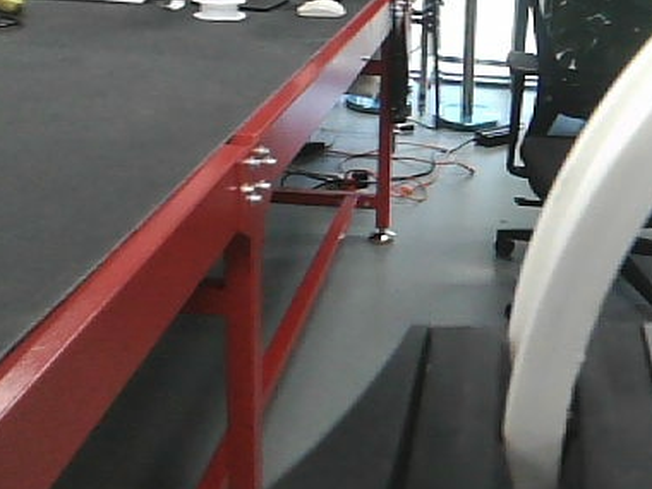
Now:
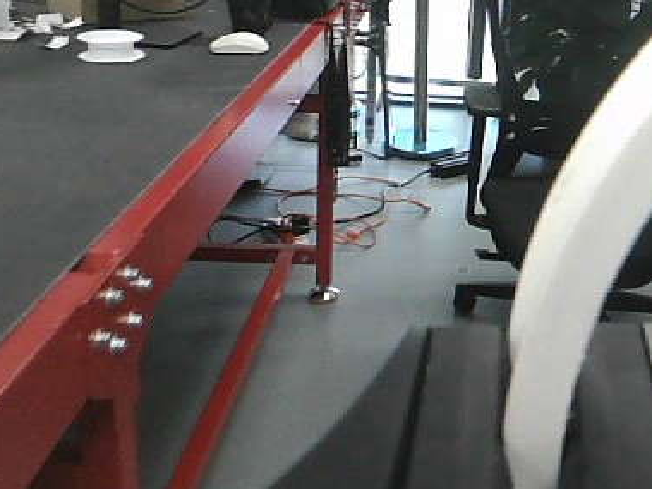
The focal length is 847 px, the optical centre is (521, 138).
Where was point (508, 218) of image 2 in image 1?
[545, 171]
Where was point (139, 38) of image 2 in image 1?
[242, 2]
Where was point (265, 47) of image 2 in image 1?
[342, 11]
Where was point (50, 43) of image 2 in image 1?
[170, 5]
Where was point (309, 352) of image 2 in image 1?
[371, 280]
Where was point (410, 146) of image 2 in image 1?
[458, 119]
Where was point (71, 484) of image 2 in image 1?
[214, 308]
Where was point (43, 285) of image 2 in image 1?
[208, 152]
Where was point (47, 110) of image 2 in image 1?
[179, 51]
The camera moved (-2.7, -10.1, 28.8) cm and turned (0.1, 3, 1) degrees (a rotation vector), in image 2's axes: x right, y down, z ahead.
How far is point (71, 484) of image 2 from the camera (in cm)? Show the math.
Same point in image 1: (214, 308)
Lens distortion: small
Corrected for the turn = (214, 308) rotated by (-0.1, -3, -1) degrees = (166, 319)
Parallax in y = 319 − 484 = -165 px
Pixels from centre = 319 − 138 = 181 px
Depth = (focal length × move down − pixels from centre × move ahead) / parallax = (847 × (-10.1) − 181 × 28.8) / (-165) = (-8554.7 − 5212.8) / (-165) = -13767.5 / (-165) = 83.4 cm
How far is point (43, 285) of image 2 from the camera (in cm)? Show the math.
Same point in image 1: (208, 152)
Lens distortion: small
Corrected for the turn = (208, 152) rotated by (-0.1, -3, -1) degrees = (157, 160)
Parallax in y = 160 − 285 = -125 px
Pixels from centre = 160 − 138 = 22 px
Depth = (focal length × move down − pixels from centre × move ahead) / parallax = (847 × (-10.1) − 22 × 28.8) / (-125) = (-8554.7 − 633.6) / (-125) = -9188.3 / (-125) = 73.5 cm
